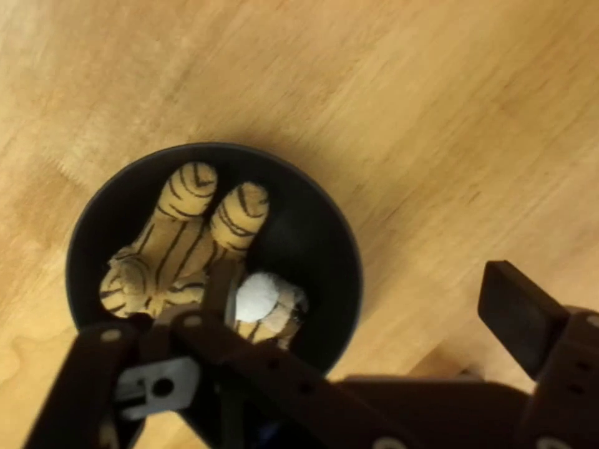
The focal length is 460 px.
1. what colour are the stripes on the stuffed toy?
the stripes on the toy are black.
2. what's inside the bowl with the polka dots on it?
the bowl is actually plain with no polka dots, and it holds a striped plush toy.
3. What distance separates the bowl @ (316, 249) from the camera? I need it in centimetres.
29.2 cm
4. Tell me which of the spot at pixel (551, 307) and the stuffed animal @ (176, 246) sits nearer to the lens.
The spot at pixel (551, 307)
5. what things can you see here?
a bowl, a striped stuffed toy, a wooden surface, gripper parts
